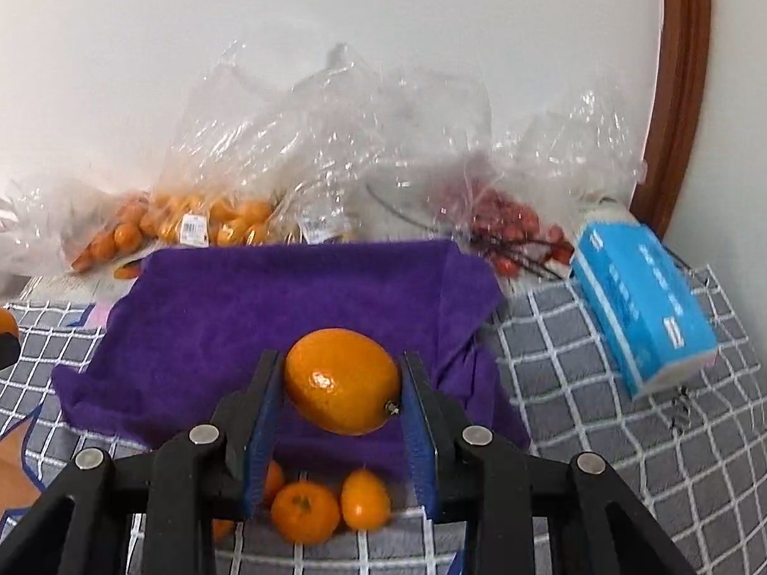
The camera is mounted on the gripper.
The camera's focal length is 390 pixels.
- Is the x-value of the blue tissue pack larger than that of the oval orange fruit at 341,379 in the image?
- yes
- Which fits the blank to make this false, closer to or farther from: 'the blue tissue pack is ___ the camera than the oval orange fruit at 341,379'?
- closer to
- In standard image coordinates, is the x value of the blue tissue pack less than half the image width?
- no
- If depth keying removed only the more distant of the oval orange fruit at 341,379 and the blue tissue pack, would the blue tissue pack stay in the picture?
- no
